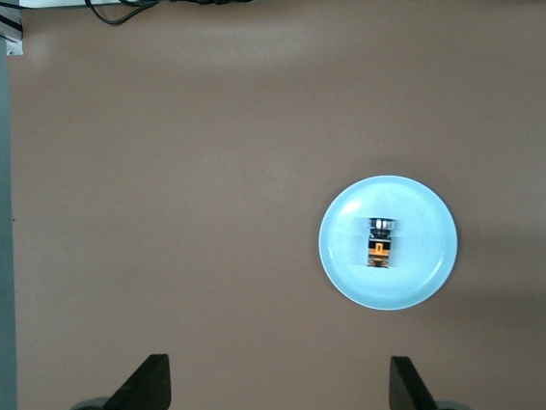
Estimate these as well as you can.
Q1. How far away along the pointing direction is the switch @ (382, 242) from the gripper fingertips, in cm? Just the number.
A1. 33.8

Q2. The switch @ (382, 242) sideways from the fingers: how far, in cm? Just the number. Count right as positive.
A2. +11.6

